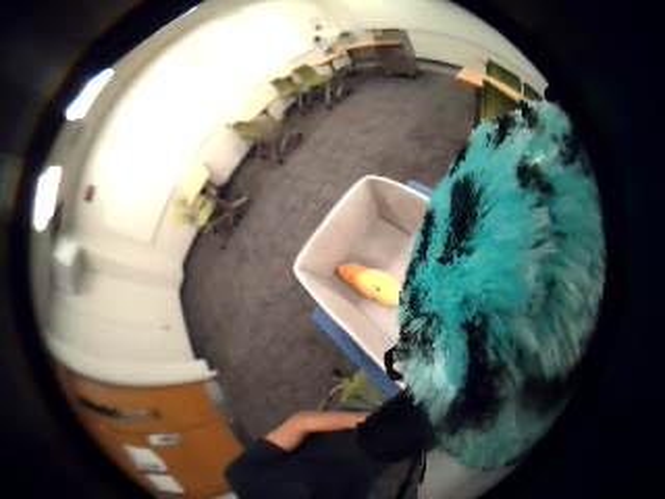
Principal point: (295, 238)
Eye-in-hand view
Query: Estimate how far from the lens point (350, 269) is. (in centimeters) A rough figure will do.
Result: 39 cm, roughly.
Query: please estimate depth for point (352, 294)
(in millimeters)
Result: Approximately 392 mm.
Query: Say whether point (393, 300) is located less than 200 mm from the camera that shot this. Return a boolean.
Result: false
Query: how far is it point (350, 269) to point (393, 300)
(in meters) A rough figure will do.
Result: Looks like 0.13 m.
